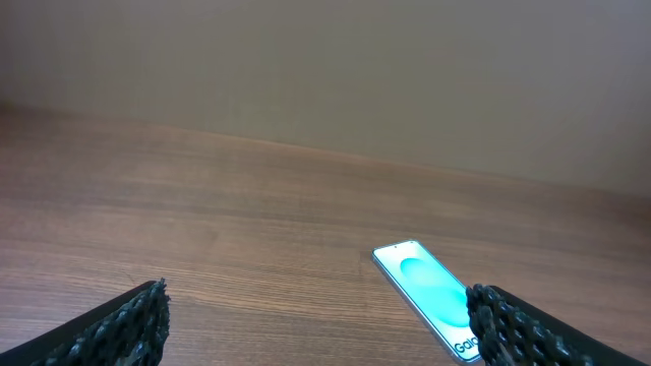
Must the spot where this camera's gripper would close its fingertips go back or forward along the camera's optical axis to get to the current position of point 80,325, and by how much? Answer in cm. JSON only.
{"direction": "back", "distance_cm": 2.3}

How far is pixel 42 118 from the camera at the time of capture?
1.774ft

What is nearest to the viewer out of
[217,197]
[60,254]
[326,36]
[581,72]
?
[60,254]

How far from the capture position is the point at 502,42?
1.742 feet

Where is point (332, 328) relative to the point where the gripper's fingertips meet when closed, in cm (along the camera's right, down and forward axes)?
(0.6, 9.3, 19.2)

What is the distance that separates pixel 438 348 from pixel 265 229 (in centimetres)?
21.8

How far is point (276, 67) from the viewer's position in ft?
1.796

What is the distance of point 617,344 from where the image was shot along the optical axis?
1.066 ft

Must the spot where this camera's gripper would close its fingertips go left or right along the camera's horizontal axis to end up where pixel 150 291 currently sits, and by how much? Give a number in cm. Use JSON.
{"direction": "left", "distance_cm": 5.0}

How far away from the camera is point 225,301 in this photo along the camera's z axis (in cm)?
29.3

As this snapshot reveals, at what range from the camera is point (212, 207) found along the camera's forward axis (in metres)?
0.408

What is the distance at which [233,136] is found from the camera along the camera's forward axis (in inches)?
23.81

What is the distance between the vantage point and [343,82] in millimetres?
561

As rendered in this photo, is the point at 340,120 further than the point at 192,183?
Yes

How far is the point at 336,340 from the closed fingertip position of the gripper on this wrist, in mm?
207

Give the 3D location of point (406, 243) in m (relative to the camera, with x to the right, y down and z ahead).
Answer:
(0.096, 0.071, 0.396)

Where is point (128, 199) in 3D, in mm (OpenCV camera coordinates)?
(-238, 19, 394)

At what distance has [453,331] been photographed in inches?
11.85

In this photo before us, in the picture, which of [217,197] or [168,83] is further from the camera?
[168,83]

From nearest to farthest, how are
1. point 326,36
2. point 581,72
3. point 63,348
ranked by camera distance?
point 63,348 < point 326,36 < point 581,72

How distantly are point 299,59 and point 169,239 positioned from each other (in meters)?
0.349

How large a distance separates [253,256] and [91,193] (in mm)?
220

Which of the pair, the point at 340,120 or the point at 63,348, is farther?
the point at 340,120

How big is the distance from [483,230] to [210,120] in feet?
1.594

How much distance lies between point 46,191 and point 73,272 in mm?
153

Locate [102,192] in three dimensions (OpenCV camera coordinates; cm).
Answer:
(-27.2, 1.0, 39.7)

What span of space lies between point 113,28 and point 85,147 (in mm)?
196
